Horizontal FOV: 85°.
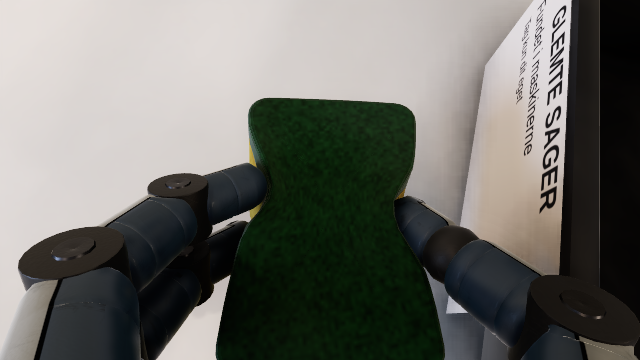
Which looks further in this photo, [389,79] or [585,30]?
[389,79]

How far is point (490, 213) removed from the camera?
0.169 meters

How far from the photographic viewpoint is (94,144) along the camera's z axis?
21.5 cm

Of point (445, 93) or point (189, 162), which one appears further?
point (445, 93)

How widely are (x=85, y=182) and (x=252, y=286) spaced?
158 mm

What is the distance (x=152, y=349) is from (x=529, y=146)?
156 millimetres

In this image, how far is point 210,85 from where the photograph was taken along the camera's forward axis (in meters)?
0.236

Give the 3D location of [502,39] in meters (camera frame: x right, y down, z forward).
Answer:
(0.138, -0.106, 0.267)

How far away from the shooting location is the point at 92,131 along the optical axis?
218mm

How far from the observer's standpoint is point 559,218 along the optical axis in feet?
0.385

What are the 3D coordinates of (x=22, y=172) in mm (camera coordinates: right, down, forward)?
(-174, -4, 206)

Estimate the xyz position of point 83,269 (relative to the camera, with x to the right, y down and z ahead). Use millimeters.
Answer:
(-43, 16, 64)

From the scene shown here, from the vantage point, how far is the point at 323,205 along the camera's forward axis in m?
0.117

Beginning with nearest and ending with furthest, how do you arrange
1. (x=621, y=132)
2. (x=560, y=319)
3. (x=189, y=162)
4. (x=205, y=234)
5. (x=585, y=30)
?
(x=560, y=319)
(x=205, y=234)
(x=585, y=30)
(x=189, y=162)
(x=621, y=132)

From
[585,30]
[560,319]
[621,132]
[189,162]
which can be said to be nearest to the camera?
[560,319]

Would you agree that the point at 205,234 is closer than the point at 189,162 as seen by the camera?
Yes

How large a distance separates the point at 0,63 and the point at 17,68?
12 millimetres

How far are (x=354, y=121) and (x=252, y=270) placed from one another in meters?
0.065

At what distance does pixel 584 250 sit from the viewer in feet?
0.361

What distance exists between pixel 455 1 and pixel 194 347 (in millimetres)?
300

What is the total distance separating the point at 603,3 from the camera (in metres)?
0.232

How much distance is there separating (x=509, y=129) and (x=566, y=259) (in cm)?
8.5

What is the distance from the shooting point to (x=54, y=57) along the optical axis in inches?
9.32
